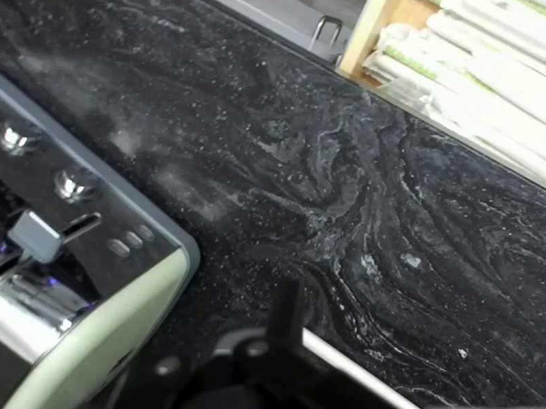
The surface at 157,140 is 0.0 in above the countertop.
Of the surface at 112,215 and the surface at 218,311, the surface at 218,311 is lower.
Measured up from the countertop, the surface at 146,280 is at 2.5 in.
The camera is 15.5 in above the countertop.
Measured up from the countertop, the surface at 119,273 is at 2.9 in.
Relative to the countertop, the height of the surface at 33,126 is 0.9 in.
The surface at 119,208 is 1.2 in above the countertop.
